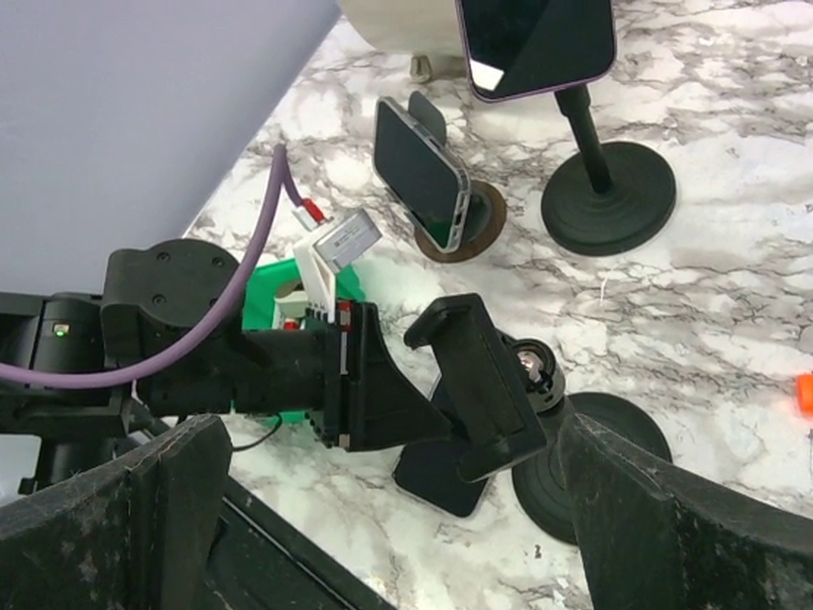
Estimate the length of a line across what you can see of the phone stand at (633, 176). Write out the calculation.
True span ≈ 9.9 cm
Opposite edges: (559, 167), (674, 182)
Span in the image = √((674 − 559)² + (182 − 167)²) = 116 px
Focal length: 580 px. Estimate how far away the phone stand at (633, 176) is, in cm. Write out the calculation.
Depth = focal length × true span / span in the image = 580 × 9.9 / 116 = 49.5 cm
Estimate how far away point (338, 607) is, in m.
0.458
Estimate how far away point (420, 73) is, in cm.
66.3
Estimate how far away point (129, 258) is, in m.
0.291
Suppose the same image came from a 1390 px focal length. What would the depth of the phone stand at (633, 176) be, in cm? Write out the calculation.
Depth = focal length × true span / span in the image = 1390 × 9.9 / 116 = 118.6 cm
